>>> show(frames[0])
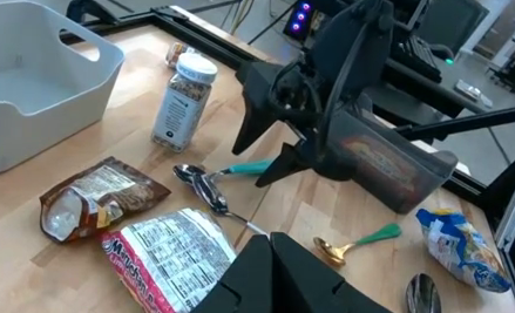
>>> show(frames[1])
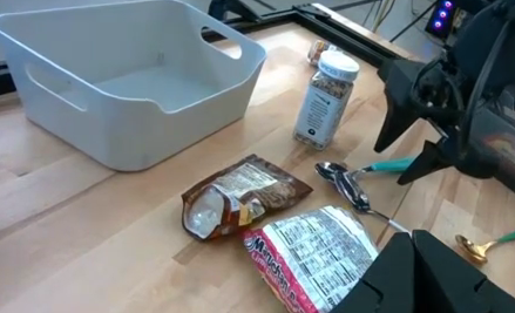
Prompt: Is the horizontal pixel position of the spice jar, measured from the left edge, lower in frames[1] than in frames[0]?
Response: no

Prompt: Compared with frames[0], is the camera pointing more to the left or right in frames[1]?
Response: left

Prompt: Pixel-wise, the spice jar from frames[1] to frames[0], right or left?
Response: left

